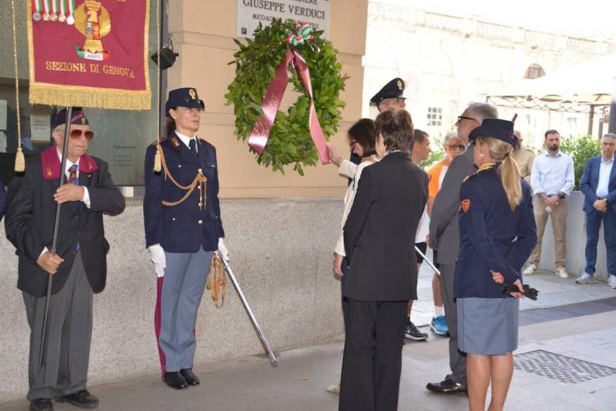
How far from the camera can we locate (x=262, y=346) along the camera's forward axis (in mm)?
6652

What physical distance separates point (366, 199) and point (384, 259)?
0.38 meters

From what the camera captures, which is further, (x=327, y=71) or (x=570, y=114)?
(x=570, y=114)

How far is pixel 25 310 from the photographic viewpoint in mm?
5216

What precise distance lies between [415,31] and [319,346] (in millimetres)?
31869

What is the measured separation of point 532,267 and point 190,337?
7.35 m

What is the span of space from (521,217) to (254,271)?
260 cm

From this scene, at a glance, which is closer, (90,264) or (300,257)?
(90,264)

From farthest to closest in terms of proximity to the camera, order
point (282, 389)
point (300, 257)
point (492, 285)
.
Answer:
point (300, 257) → point (282, 389) → point (492, 285)

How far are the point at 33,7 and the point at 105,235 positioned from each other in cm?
171

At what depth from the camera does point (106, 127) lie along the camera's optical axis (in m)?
6.10

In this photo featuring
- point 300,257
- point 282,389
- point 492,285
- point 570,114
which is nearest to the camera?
point 492,285

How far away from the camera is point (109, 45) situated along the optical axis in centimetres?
500

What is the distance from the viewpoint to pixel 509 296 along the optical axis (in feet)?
15.1

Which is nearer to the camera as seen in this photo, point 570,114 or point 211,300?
point 211,300

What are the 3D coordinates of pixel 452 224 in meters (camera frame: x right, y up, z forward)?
(1.08, -0.15, 5.72)

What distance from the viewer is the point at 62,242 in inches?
194

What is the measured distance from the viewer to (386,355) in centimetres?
467

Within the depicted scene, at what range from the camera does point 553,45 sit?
42601 mm

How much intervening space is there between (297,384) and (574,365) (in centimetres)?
252

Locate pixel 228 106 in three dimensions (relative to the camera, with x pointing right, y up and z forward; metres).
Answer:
(-0.67, 0.83, 6.42)

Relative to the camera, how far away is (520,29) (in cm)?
4152

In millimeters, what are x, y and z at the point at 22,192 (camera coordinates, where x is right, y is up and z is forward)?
(-1800, 80, 4809)
